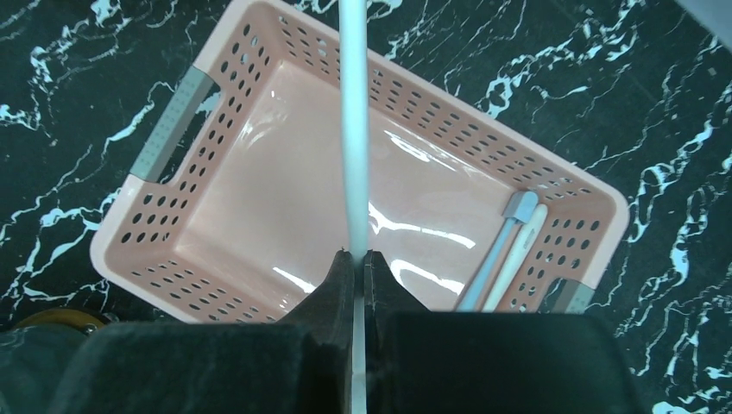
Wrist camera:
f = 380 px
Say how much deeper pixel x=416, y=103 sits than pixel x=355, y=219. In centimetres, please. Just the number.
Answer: 13.6
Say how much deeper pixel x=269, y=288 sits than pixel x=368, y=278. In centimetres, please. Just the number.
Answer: 20.6
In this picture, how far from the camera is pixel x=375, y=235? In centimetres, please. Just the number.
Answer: 31.8
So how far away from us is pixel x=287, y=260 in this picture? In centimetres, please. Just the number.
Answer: 31.6
